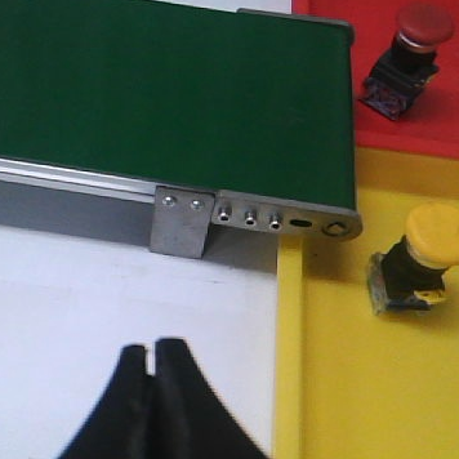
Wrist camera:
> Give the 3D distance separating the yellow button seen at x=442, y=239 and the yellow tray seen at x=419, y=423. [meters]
0.103m
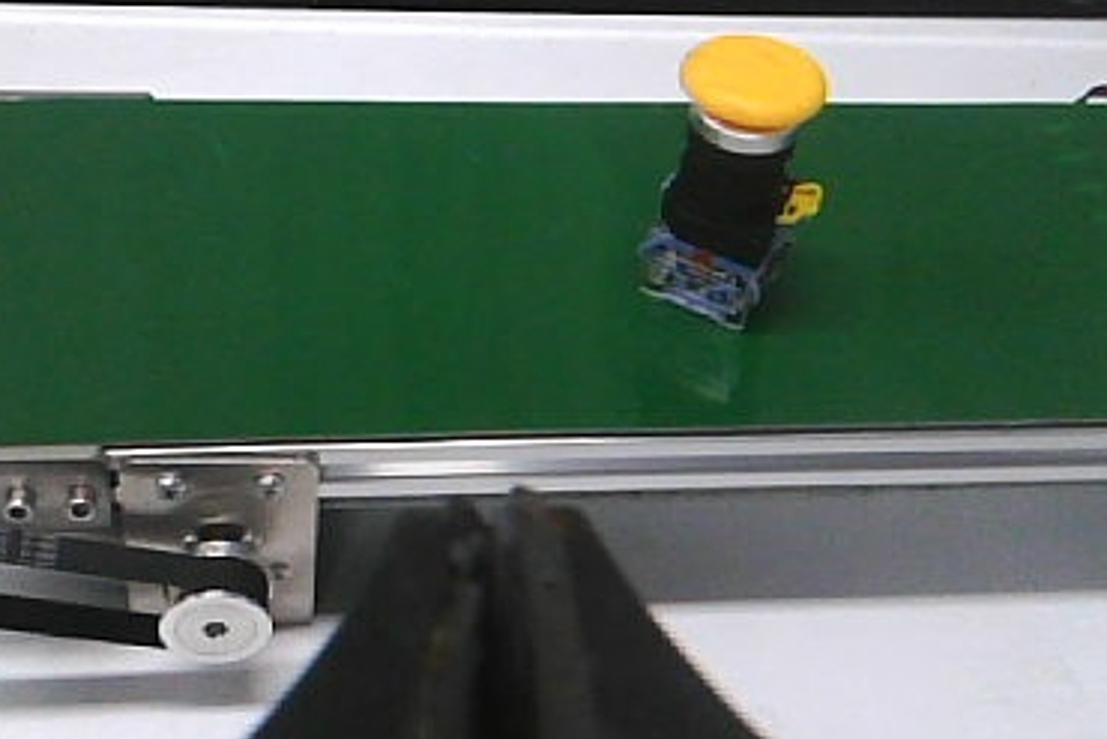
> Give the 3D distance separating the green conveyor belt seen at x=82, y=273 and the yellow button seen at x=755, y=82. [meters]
0.191m
